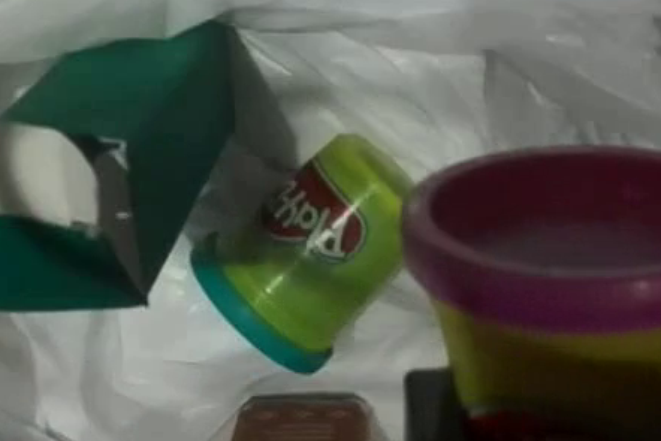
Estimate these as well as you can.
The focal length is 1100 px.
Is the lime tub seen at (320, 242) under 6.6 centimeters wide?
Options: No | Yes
Yes
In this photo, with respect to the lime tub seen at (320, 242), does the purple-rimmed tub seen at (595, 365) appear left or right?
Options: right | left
right
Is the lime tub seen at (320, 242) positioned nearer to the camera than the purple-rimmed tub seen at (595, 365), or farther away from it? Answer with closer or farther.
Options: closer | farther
farther
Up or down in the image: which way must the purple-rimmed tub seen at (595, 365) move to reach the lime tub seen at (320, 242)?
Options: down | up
up
